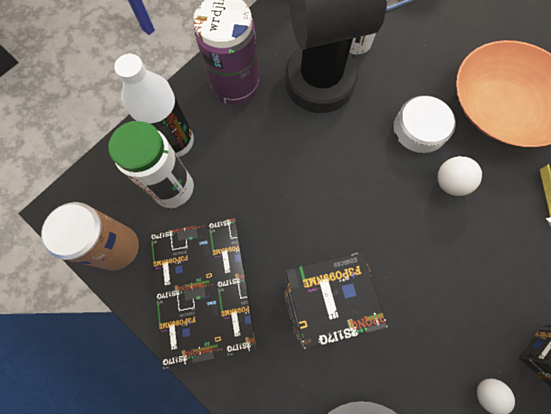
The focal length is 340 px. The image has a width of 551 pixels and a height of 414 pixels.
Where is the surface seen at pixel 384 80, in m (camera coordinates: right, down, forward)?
(0.184, -0.213, 0.580)

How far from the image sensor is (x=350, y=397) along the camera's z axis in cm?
44.5

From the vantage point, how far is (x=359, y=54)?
59.1 centimetres

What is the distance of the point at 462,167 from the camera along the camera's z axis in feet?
1.558

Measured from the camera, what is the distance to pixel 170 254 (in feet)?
1.592

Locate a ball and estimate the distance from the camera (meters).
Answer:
(459, 176), 0.475 meters

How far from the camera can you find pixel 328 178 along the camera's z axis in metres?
0.531

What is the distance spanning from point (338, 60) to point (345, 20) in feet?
0.270

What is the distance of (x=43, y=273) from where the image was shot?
143.0cm

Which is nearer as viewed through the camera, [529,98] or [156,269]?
[156,269]

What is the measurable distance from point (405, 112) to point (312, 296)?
1.177 feet

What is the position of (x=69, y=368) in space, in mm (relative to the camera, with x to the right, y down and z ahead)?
(-411, 322, 685)

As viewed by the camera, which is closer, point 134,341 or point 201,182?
point 201,182

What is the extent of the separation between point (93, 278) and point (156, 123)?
0.783ft

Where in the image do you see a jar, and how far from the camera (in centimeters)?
(228, 49), 44.8 centimeters

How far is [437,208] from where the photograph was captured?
1.694ft

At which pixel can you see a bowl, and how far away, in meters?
[508, 92], 0.567 meters

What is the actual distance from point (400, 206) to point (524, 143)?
20.9cm

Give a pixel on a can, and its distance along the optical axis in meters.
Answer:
[89,237], 0.383 meters

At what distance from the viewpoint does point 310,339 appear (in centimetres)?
28.3

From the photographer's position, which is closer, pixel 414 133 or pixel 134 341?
pixel 414 133
